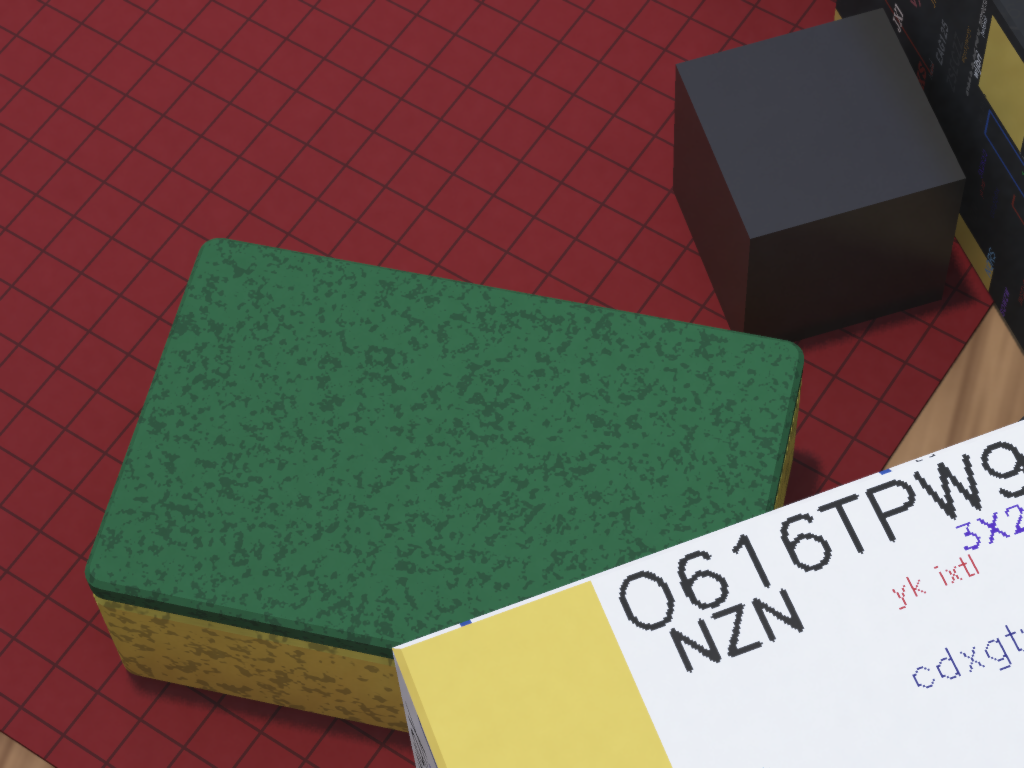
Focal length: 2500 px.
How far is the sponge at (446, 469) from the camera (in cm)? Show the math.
Actual size ≈ 7.8 cm
Edges: (399, 730), (480, 285)
Apparent size = √((480 − 399)² + (730 − 285)²) = 452 px
Distance = focal length × actual size ÷ apparent size = 2500 × 7.8 ÷ 452 = 43.1 cm
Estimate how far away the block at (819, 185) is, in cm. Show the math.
Actual size ≈ 5.6 cm
Edges: (777, 36), (859, 322)
Apparent size = √((859 − 777)² + (322 − 36)²) = 298 px
Distance = focal length × actual size ÷ apparent size = 2500 × 5.6 ÷ 298 = 47.0 cm
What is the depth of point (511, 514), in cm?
41.0
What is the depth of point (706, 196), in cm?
45.8
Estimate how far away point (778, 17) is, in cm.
50.7
